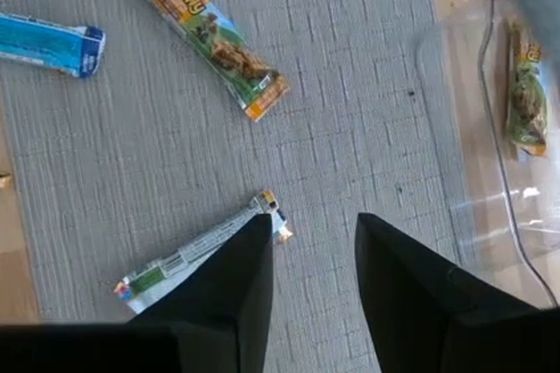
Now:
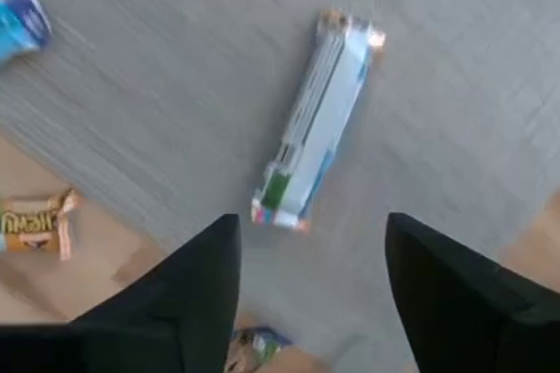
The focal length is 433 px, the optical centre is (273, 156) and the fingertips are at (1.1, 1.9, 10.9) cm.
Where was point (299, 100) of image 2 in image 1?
[208, 233]
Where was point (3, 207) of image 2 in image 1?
out of view
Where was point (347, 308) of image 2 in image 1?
out of view
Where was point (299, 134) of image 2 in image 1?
[190, 255]
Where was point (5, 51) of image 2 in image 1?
[56, 63]
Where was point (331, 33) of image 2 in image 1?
[260, 206]
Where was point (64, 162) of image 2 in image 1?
[23, 154]
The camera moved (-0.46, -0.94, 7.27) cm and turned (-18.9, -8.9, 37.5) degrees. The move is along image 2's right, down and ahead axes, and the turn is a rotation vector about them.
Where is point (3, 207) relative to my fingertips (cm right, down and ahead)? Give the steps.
In image 1: out of view, so can't triangulate
Estimated depth ~ 24.4 cm
Right of the camera ~ -15.4 cm
Down from the camera ~ 2.9 cm
Offset = (right, down, depth) - fingertips = (-15.4, 2.9, 24.4) - (1.1, 1.9, 10.9) = (-16.5, 1.0, 13.5) cm
Between the fingers? no
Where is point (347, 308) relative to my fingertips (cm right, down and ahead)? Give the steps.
In image 1: out of view, so can't triangulate
Estimated depth ~ 29.8 cm
Right of the camera = (x - centre x) * depth / focal length = (347 - 273) * 29.8 / 433 = 5.1 cm
Down from the camera = (y - centre y) * depth / focal length = (308 - 156) * 29.8 / 433 = 10.5 cm
Offset = (right, down, depth) - fingertips = (5.1, 10.5, 29.8) - (1.1, 1.9, 10.9) = (4.0, 8.6, 18.9) cm
Between the fingers? no
